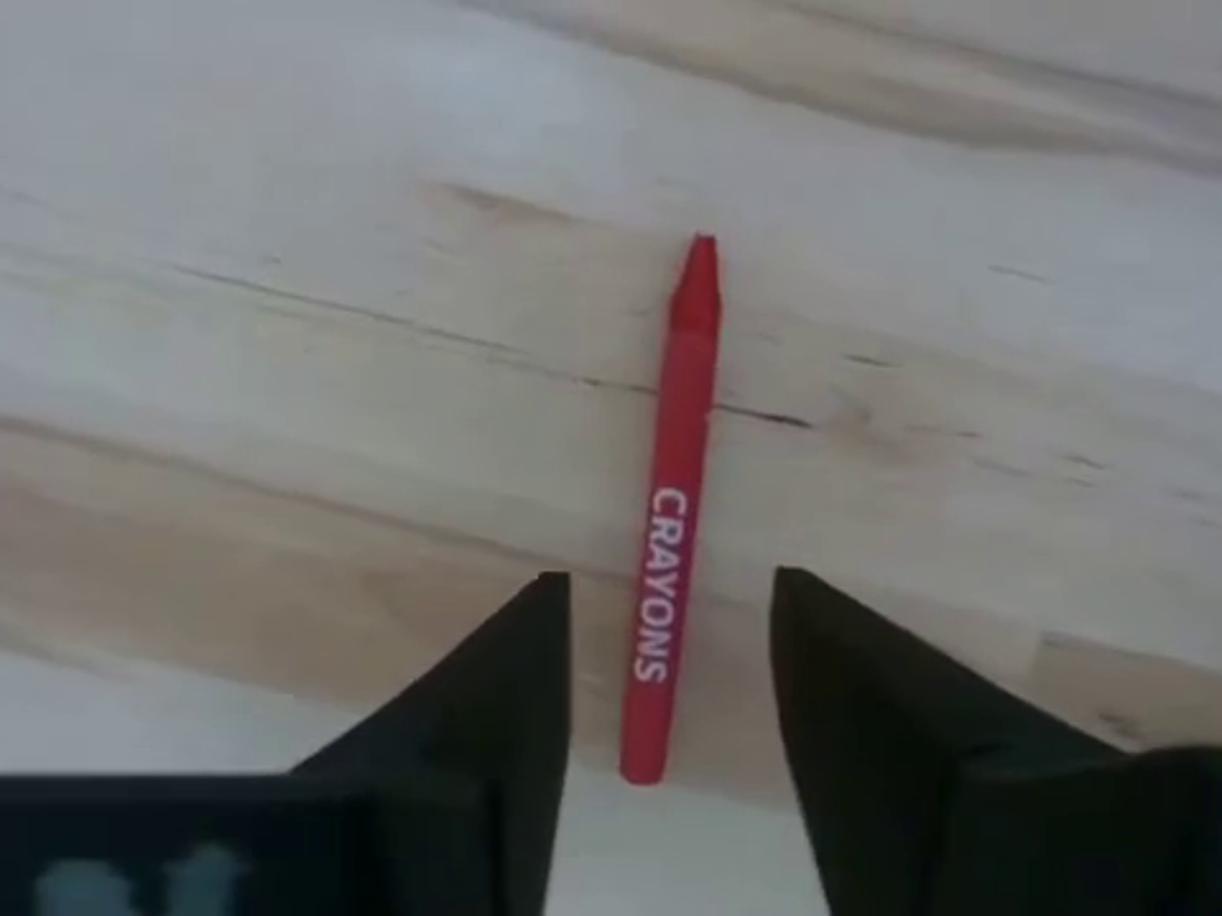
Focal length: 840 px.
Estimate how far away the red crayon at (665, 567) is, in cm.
13.7
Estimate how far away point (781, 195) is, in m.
0.126
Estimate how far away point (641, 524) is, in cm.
13.7
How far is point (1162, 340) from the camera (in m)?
0.128
